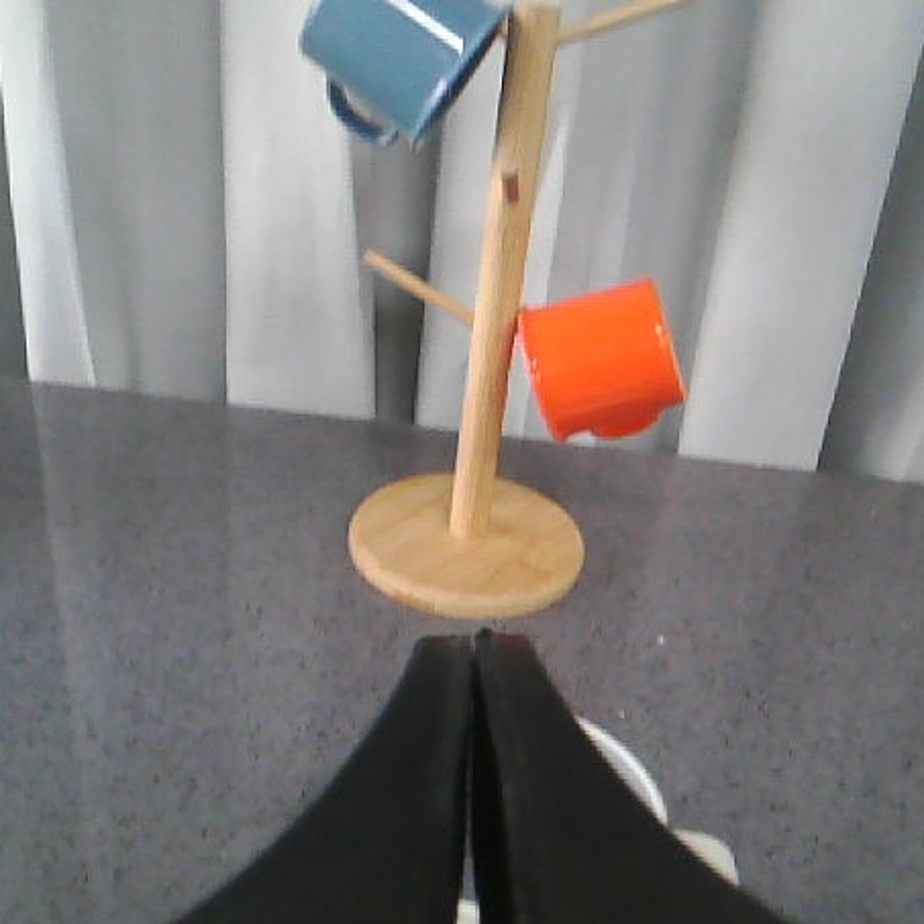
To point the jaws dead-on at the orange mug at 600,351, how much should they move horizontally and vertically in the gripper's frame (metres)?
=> 0.056 metres to the right; 0.044 metres down
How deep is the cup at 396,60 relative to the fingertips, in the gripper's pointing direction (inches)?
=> about 13.8 inches
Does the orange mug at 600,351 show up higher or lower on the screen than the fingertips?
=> higher
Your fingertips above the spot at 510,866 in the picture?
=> yes
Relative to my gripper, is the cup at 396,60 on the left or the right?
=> left
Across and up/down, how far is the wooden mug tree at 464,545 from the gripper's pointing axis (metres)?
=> 0.008 metres to the left; 0.161 metres down
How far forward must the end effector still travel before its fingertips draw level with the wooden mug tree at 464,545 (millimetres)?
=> about 398 millimetres
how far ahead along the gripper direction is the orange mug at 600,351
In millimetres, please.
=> about 363 millimetres
